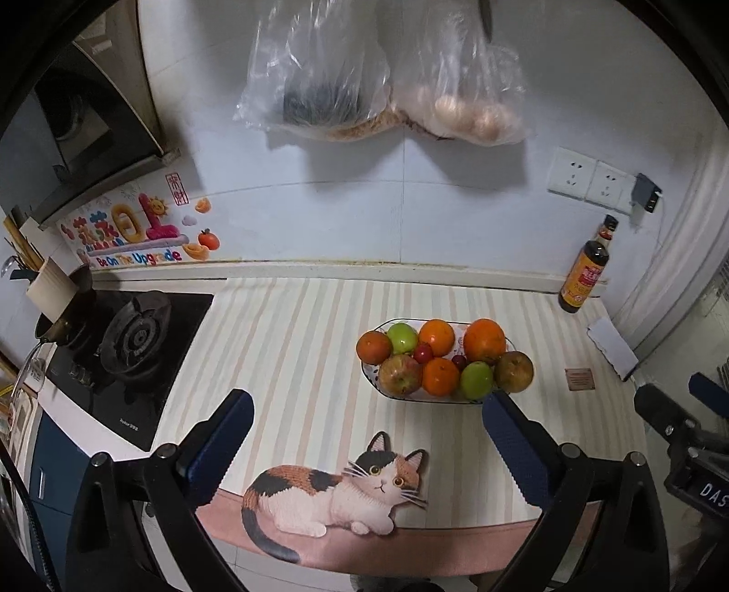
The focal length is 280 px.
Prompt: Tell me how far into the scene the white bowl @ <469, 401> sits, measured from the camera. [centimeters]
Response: 41.9 centimeters or so.

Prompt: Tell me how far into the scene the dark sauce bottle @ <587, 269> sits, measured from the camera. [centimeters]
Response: 43.0 centimeters or so.

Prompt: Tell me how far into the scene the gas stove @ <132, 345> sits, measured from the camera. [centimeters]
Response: 49.1 centimeters or so.

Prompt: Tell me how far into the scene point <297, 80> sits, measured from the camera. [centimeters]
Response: 22.2 centimeters or so.

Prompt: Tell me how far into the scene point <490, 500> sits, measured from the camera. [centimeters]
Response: 31.3 centimeters or so.

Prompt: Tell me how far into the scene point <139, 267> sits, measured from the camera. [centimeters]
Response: 66.2 centimeters or so.

